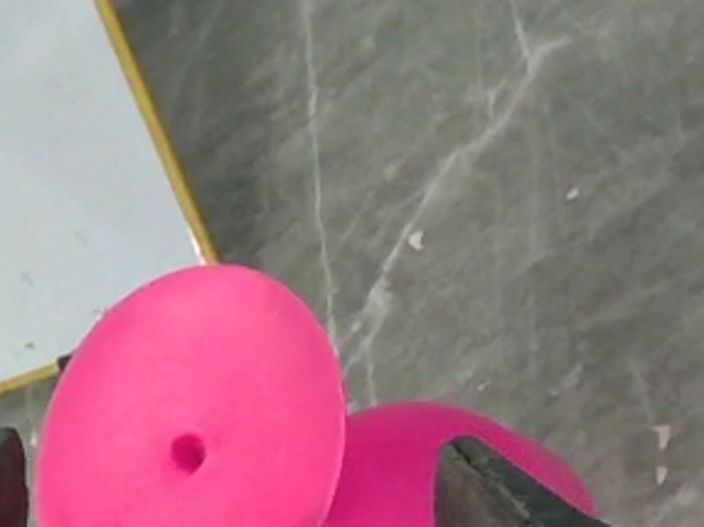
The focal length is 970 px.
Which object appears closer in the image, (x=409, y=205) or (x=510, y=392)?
(x=510, y=392)

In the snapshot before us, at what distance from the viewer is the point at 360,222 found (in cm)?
49.4

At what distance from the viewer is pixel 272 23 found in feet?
1.854

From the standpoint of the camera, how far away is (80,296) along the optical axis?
20.13 inches

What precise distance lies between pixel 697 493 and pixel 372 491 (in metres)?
0.197

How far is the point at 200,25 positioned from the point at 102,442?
17.22 inches

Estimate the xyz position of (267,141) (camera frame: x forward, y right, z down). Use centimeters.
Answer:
(54.0, -4.8, -6.7)

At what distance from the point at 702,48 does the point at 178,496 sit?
0.345m

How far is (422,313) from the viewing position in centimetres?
46.2

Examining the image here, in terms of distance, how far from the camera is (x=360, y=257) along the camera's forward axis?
487mm

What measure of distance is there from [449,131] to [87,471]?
32.9cm

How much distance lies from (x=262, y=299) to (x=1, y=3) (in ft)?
1.184

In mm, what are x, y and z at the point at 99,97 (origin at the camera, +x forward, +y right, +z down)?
(479, -126, -82)

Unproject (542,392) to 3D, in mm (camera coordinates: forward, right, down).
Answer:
(424, 82, 56)

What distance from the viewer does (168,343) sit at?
0.196 metres

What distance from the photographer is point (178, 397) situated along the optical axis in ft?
0.629

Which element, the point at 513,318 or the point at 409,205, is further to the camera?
the point at 409,205

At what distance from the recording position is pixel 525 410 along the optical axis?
42.5cm

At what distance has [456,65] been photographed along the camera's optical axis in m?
0.497

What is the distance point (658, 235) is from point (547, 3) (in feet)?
0.437
